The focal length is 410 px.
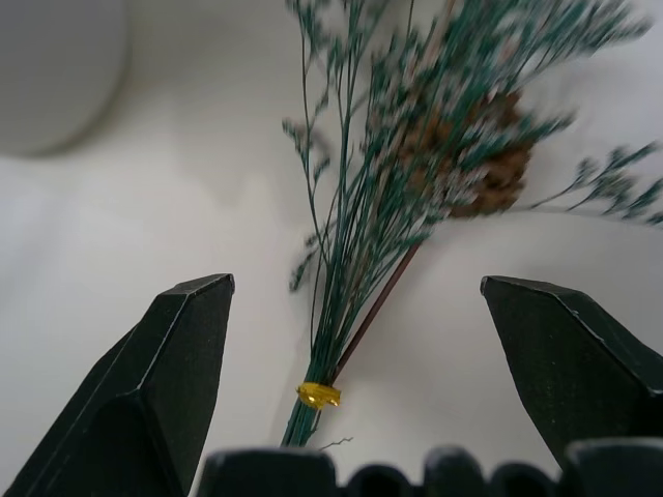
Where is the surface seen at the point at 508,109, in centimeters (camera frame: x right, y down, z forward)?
(6.0, -4.6, 13.5)

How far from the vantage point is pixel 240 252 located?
15.6 cm

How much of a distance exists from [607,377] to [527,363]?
0.071ft

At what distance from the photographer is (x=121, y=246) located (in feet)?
0.507

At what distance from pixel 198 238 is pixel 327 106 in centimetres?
7.0

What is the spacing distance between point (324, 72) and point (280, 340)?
102mm

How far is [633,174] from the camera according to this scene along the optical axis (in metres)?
0.152

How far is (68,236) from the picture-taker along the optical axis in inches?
6.07

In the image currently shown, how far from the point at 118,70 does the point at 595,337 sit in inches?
6.29

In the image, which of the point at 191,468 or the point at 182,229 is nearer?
the point at 191,468

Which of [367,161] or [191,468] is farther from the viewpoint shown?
[367,161]

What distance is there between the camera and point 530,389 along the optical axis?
8.3cm

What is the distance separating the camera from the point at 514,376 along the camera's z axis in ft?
0.294

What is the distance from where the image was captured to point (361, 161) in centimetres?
15.2

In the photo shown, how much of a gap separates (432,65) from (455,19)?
1.6 centimetres

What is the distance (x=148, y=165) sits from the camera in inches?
6.12

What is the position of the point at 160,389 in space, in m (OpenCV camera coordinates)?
(-0.025, 0.022, 0.062)

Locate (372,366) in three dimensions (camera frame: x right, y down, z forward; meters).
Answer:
(0.017, 0.045, 0.155)

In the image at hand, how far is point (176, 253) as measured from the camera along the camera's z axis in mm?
155

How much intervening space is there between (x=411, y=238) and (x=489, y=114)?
1.92 inches

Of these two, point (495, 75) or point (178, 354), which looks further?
point (495, 75)
